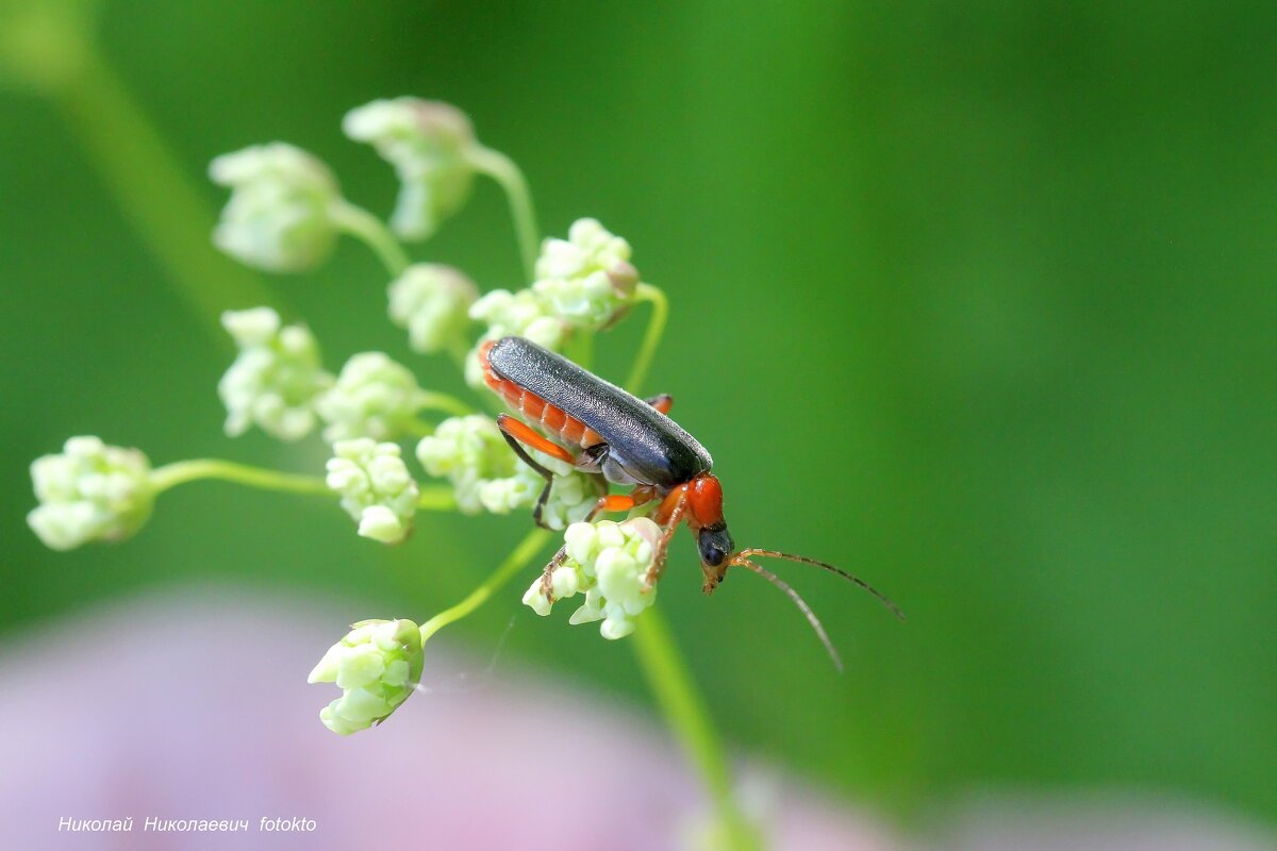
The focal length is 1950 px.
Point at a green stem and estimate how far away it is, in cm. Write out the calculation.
Position in the image: (270, 481)
Endpoints: (153, 471), (454, 499)
Size in the image = sqrt((454 - 153)^2 + (499 - 471)^2) = 302 px
Real size: about 1.1 cm
Distance from the camera = focal length * real size / size in the image = 1950 * 1.1 / 302 = 7.1 cm
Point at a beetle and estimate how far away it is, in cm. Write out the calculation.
Position in the image: (625, 460)
Endpoints: (479, 349), (900, 616)
Size in the image = sqrt((900 - 479)^2 + (616 - 349)^2) = 499 px
Real size: about 1.8 cm
Distance from the camera = focal length * real size / size in the image = 1950 * 1.8 / 499 = 7.0 cm
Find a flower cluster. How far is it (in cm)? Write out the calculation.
Position in the image: (384, 388)
Endpoints: (338, 730), (430, 102)
Size in the image = sqrt((430 - 338)^2 + (730 - 102)^2) = 635 px
Real size: about 2.3 cm
Distance from the camera = focal length * real size / size in the image = 1950 * 2.3 / 635 = 7.1 cm
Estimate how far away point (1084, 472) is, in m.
0.098
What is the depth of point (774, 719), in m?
0.090
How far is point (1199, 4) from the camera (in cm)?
9.7
